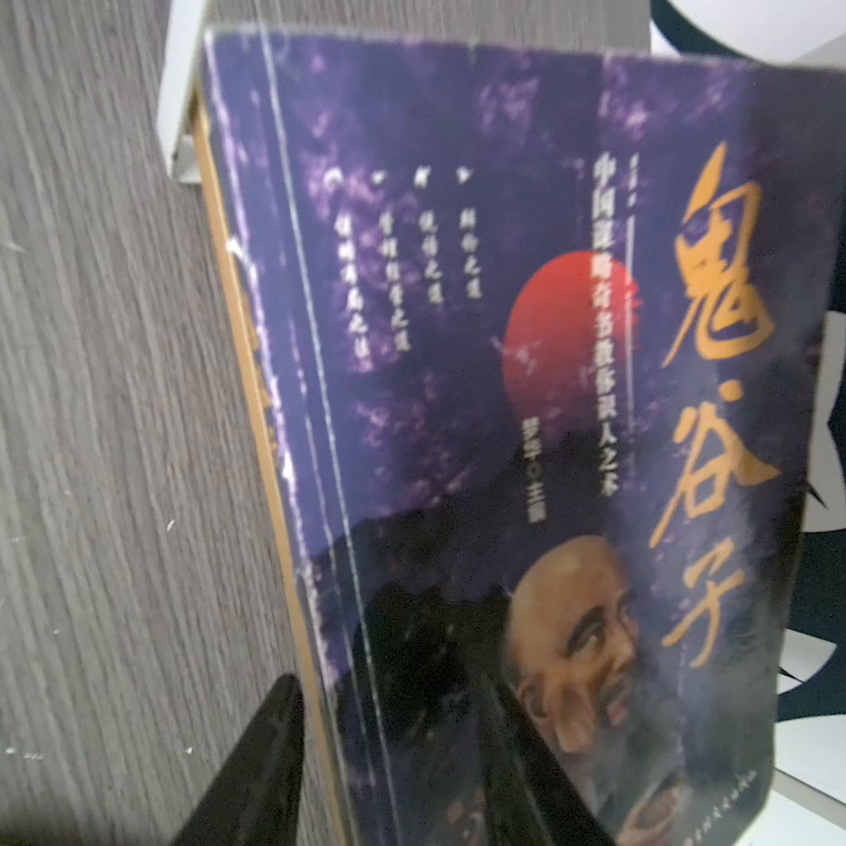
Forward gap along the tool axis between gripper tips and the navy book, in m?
Approximately 0.033 m.

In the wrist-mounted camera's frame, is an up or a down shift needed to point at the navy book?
Go up to aim at the navy book.

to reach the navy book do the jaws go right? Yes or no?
yes

